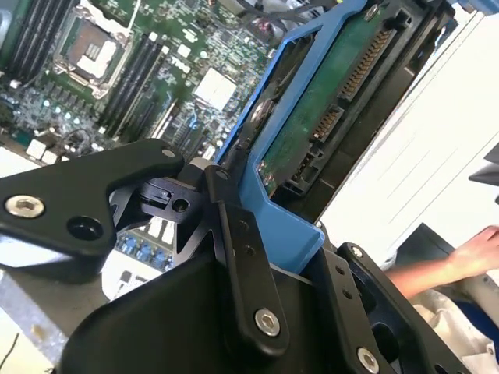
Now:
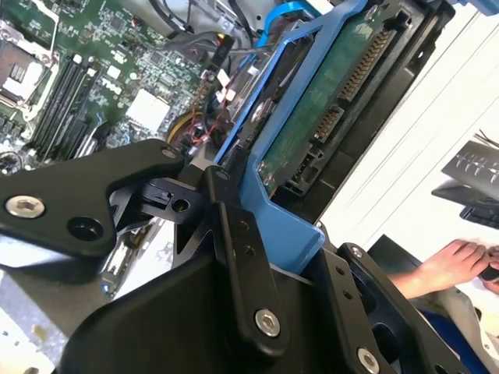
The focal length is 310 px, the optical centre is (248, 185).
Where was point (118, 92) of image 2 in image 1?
[186, 71]
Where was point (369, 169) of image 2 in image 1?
[418, 151]
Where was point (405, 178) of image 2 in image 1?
[452, 160]
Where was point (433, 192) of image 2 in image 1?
[470, 178]
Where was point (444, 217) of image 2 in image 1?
[479, 203]
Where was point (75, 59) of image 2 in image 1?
[150, 37]
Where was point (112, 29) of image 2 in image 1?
[186, 8]
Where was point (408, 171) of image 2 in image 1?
[456, 154]
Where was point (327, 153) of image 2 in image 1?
moved
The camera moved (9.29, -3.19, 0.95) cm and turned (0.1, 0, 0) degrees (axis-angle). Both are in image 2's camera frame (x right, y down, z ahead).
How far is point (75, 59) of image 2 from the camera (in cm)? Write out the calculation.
Match in image 1: (150, 37)
Lens distortion: small
Corrected for the turn = (150, 37) rotated by (-0.1, 0, 0) degrees = (150, 38)
Parallax in x = 150 - 75 = 75 px
Pixels from centre = 150 - 248 = -98 px
Depth = (focal length · move right - pixels from centre · move ahead) / parallax = (310 · 9.29 - (-98) · 0.95) / 75 = (2879.9 - (-93.1)) / 75 = 2973 / 75 = 39.6 cm
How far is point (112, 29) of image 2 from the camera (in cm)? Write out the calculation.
Match in image 1: (186, 8)
Lens distortion: small
Corrected for the turn = (186, 8) rotated by (-0.1, 0, 0) degrees = (186, 9)
Parallax in x = 186 - 112 = 74 px
Pixels from centre = 186 - 248 = -62 px
Depth = (focal length · move right - pixels from centre · move ahead) / parallax = (310 · 9.29 - (-62) · 0.95) / 74 = (2879.9 - (-58.9)) / 74 = 2938.8 / 74 = 39.7 cm
